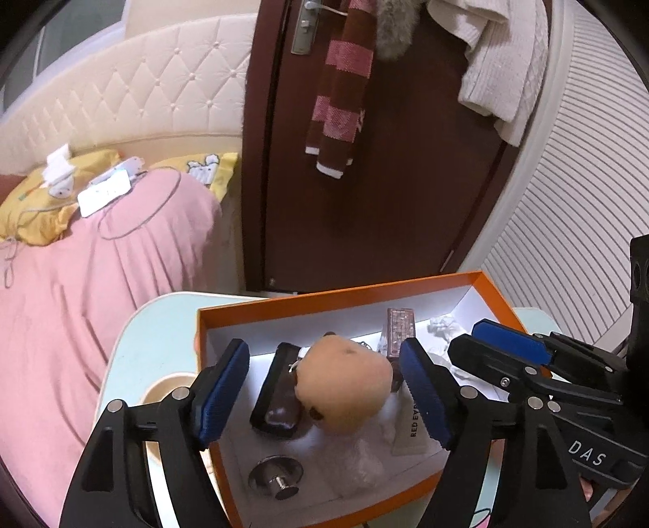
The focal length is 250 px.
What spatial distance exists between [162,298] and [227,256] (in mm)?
485

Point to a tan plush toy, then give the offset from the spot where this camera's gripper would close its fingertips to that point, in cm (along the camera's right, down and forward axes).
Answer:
(345, 386), offset (1.1, 2.0, -1.6)

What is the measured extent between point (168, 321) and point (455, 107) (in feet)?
2.432

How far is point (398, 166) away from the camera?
2.031ft

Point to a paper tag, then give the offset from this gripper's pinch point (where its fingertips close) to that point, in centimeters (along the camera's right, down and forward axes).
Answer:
[410, 427], offset (6.3, 7.4, 1.9)

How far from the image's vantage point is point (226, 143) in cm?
55.4

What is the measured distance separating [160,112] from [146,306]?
604 millimetres

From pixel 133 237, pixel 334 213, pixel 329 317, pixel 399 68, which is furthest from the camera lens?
pixel 334 213

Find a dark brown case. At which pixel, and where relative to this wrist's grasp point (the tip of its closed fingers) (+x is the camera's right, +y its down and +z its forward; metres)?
[278, 396], offset (-0.025, 0.033, -0.004)

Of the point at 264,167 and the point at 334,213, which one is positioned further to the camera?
the point at 334,213

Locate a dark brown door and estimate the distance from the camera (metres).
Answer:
(406,183), 0.655 metres

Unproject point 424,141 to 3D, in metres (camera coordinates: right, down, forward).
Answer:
(0.269, -0.359, 0.559)

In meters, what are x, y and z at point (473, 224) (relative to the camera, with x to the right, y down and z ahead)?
(0.519, -0.178, 0.741)

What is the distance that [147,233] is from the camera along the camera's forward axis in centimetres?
36.0

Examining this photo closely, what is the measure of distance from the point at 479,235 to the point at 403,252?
0.301m

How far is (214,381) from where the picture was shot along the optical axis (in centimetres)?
7.6

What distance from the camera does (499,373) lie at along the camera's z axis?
9.1 cm

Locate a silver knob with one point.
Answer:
[276, 475]

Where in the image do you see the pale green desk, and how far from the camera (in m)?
(154, 337), 0.171 m

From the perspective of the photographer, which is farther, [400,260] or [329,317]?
[400,260]

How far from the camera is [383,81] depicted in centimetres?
44.7

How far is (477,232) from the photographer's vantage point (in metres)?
0.765

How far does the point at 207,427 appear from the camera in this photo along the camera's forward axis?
0.197 ft
